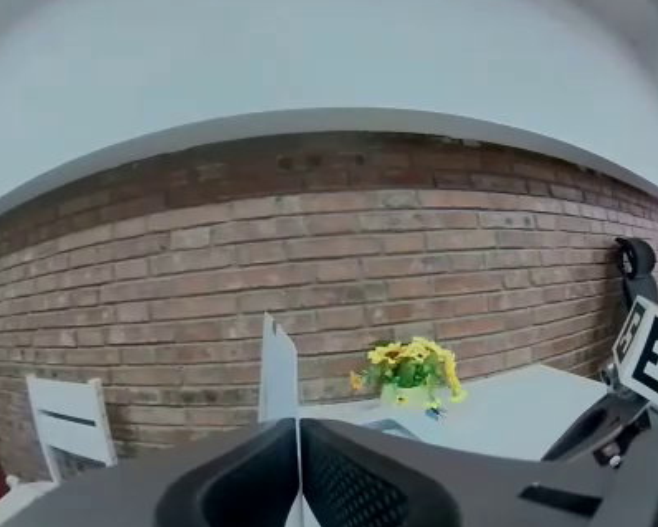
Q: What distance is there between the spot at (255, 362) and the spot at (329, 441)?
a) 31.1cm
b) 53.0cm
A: b) 53.0cm
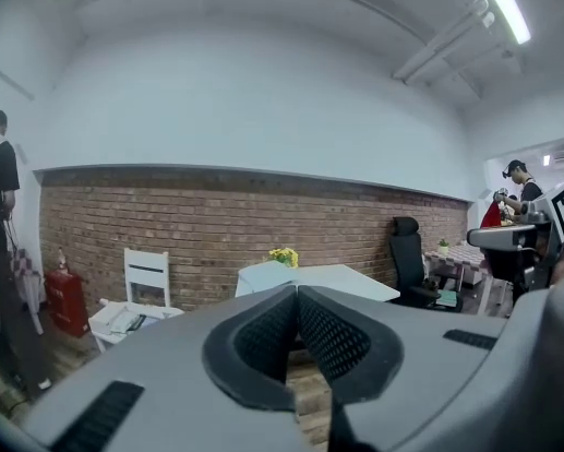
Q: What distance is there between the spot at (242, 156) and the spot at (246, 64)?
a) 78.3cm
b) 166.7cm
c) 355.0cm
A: a) 78.3cm
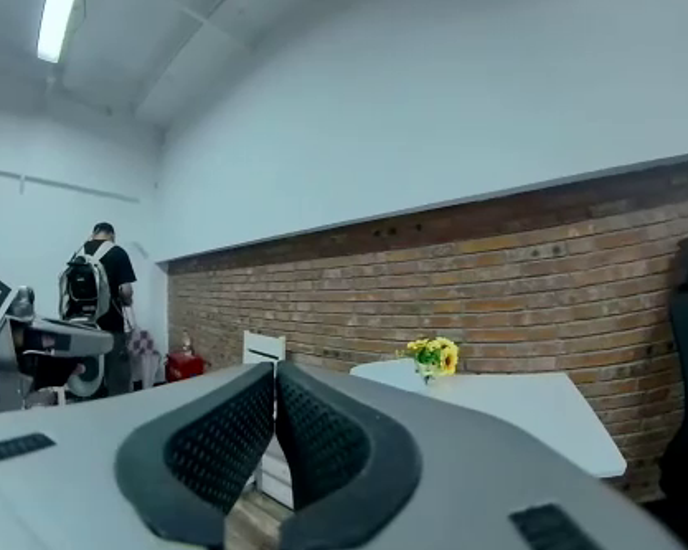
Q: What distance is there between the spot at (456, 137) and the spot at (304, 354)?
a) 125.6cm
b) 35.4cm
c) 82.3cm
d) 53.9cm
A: a) 125.6cm
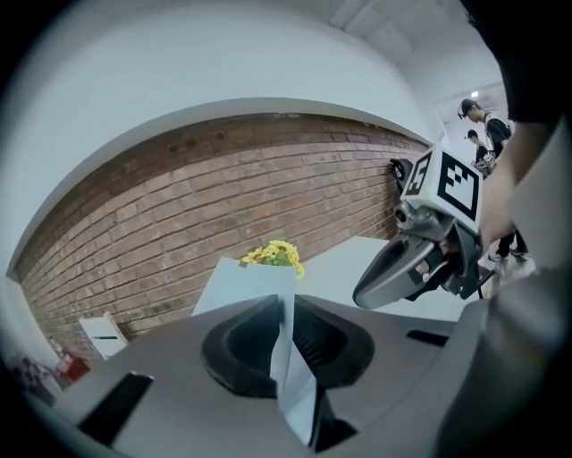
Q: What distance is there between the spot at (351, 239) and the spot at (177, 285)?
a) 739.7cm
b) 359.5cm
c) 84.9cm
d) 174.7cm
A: c) 84.9cm
